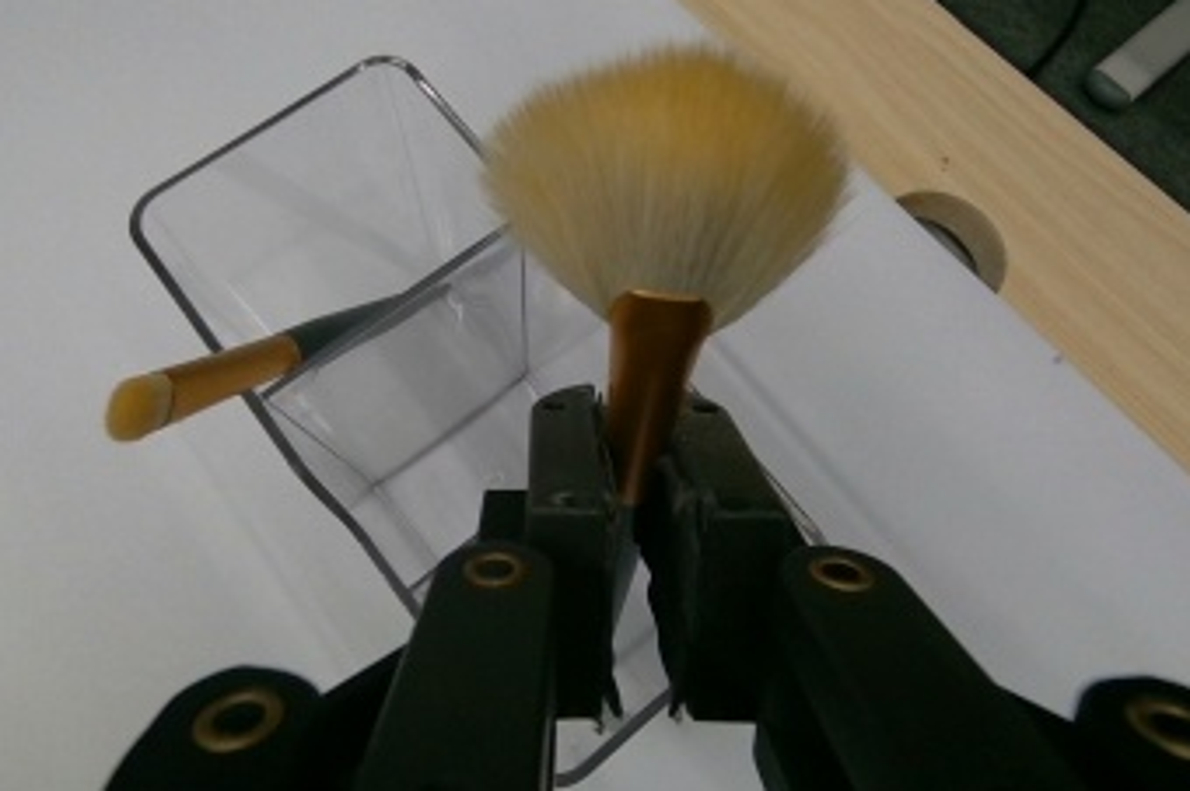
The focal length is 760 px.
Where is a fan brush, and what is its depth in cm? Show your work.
Location: (666, 162)
Opposite edges: (580, 299), (840, 186)
Size in the image = √((840 − 580)² + (299 − 186)²) = 283 px
Real size ≈ 2.9 cm
Depth = focal length × real size ÷ size in the image = 760 × 2.9 ÷ 283 = 7.8 cm
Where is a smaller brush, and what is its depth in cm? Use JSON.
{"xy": [162, 397], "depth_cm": 10.1}
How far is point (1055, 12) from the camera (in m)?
1.216
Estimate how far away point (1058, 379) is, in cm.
24.4
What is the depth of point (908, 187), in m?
0.289
